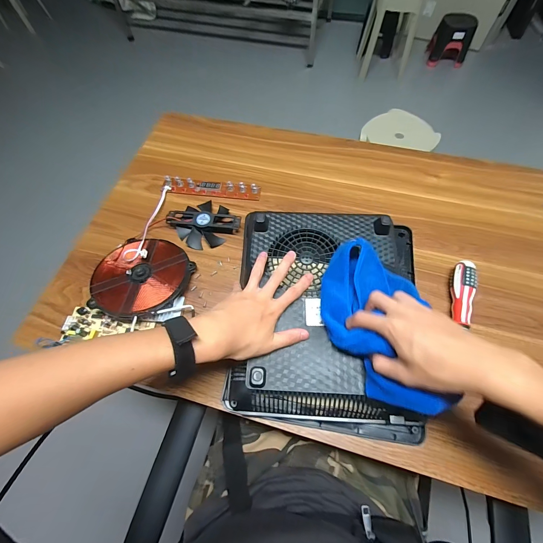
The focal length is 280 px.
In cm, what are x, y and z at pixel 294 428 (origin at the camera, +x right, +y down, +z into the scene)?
(3.2, 21.8, 38.4)

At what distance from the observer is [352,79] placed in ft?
7.12

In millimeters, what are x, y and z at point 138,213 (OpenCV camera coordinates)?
(-271, -118, 563)

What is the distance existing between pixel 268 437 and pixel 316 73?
8.148 ft

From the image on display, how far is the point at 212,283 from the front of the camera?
1.585ft

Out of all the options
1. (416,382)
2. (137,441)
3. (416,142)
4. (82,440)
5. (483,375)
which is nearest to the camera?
(483,375)

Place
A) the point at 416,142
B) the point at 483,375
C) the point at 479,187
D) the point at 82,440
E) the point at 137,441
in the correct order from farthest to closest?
the point at 416,142 → the point at 479,187 → the point at 137,441 → the point at 82,440 → the point at 483,375

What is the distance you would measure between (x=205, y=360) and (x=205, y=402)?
141 millimetres

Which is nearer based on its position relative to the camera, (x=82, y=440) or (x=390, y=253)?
(x=82, y=440)

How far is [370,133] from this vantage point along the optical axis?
1075mm

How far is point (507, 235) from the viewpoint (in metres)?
0.52

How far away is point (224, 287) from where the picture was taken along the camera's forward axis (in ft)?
1.58

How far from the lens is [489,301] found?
0.45m

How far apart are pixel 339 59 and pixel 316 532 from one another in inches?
104.16

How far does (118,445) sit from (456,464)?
0.46 metres

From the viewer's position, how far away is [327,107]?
2300mm

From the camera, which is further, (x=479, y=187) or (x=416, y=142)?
(x=416, y=142)

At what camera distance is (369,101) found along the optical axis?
2.24 metres

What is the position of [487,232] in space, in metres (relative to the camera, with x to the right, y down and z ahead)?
(0.407, -0.074, 0.522)

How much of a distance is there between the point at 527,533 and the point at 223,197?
0.72 meters

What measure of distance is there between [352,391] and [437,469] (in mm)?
153

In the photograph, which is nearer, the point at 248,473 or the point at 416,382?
the point at 416,382

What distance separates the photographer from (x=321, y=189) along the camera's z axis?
574 millimetres
